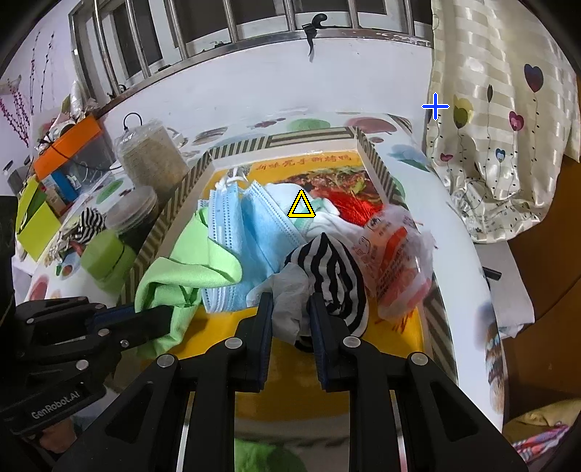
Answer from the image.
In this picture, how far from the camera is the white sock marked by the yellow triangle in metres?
0.163 m
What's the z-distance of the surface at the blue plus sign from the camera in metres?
0.383 m
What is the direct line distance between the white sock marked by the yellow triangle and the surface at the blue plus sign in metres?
0.518 m
